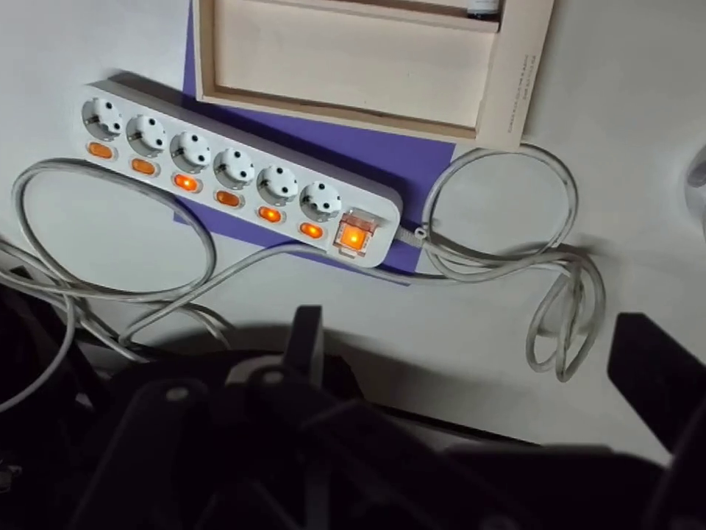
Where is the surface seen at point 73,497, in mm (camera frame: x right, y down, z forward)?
(-273, 227, 535)

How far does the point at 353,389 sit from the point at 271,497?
0.514 meters

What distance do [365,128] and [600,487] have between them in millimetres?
420

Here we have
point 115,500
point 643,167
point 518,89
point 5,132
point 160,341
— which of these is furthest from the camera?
point 160,341

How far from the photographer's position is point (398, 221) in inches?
19.30

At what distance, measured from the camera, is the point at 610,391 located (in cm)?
58.8

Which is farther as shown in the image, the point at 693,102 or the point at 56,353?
the point at 56,353

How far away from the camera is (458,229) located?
52.8 centimetres

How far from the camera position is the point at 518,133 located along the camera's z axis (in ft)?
1.484

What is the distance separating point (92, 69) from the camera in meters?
0.512

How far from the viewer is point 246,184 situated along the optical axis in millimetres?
512

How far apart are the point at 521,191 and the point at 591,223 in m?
0.075

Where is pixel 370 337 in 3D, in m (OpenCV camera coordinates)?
(0.019, 0.081, 0.602)

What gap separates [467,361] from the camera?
59.7 centimetres

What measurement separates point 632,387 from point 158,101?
47.2cm

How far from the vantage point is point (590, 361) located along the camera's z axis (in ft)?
1.884

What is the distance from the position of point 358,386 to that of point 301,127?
0.305m

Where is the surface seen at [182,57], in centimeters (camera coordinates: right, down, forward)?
(-15.4, -18.7, 49.4)

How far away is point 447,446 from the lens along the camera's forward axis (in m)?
0.644

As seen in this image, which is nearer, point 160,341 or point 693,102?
point 693,102

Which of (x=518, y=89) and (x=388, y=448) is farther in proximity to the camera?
(x=518, y=89)

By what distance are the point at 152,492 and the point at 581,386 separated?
1.936ft

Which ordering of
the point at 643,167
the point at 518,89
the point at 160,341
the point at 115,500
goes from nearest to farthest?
the point at 115,500 < the point at 518,89 < the point at 643,167 < the point at 160,341
